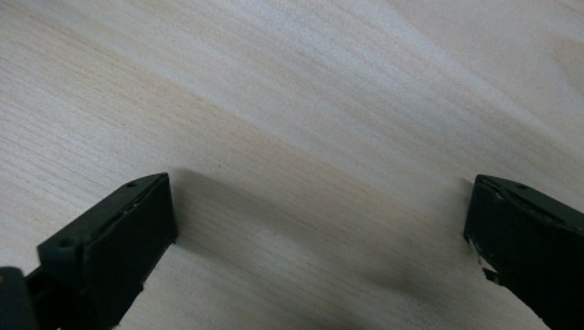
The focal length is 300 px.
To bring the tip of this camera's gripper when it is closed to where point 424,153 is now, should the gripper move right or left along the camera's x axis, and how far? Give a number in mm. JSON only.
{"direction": "right", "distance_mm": 33}

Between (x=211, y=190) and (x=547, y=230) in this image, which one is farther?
(x=211, y=190)

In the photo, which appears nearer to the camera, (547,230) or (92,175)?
(547,230)

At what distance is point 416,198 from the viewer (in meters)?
0.10

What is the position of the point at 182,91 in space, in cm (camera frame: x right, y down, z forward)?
(-3.4, -2.3, 9.3)

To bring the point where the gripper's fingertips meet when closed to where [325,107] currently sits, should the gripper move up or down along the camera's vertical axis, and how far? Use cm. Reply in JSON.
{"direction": "up", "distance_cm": 2.6}

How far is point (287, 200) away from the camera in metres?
0.10

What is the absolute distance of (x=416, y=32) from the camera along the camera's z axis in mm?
91

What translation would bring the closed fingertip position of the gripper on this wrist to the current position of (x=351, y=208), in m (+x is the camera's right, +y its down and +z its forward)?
(0.010, 0.005, -0.017)

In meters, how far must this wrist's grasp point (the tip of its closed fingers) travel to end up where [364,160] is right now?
0.03

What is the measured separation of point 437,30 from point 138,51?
0.09m

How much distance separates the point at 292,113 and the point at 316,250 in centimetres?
4.5

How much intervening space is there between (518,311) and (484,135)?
0.195 ft

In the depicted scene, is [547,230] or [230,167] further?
[230,167]

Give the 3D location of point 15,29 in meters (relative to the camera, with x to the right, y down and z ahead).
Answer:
(-0.085, -0.042, 0.092)

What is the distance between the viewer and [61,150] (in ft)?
0.31

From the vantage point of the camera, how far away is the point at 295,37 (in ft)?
0.30

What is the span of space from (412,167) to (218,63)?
2.71 inches

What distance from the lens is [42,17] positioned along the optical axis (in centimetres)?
9.2

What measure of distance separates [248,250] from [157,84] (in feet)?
0.20

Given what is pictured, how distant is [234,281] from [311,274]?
2.5 centimetres

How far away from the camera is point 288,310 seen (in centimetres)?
9.8

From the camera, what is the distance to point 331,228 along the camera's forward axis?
3.78 inches

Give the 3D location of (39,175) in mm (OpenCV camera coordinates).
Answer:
(-81, 3, 95)

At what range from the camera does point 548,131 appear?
93 mm
